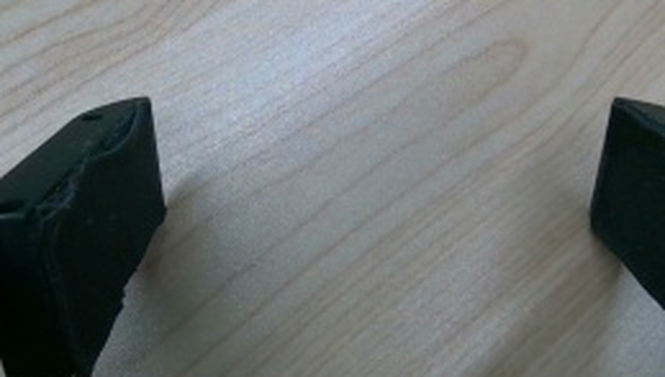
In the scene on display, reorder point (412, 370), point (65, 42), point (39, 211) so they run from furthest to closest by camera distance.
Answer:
point (65, 42) → point (412, 370) → point (39, 211)

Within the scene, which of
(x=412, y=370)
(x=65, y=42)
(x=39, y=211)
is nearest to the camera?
(x=39, y=211)

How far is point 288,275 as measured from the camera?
0.10 meters

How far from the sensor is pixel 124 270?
0.08 m

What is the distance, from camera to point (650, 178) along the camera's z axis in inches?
2.98

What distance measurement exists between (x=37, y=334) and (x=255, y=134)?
5.4 centimetres

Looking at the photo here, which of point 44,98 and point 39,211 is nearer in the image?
point 39,211

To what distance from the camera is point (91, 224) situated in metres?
0.07

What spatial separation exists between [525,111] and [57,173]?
0.276 feet

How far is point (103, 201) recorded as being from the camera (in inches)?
2.90

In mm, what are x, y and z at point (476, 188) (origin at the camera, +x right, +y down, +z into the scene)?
(27, 0, 104)

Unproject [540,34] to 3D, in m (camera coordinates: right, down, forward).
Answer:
(0.044, -0.033, 0.116)

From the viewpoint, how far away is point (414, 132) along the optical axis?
10.8 centimetres

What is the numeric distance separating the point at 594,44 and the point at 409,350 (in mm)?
74

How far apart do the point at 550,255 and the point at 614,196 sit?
2.0cm

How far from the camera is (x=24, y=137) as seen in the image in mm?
108

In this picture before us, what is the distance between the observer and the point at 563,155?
106mm

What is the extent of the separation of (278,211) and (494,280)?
4.0cm

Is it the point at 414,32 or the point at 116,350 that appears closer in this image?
the point at 116,350

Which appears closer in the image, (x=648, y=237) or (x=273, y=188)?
(x=648, y=237)

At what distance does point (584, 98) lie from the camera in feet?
0.36

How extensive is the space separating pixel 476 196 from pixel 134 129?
0.06 meters

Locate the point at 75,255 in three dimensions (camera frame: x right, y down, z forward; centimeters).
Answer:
(-3.0, 0.8, 6.7)
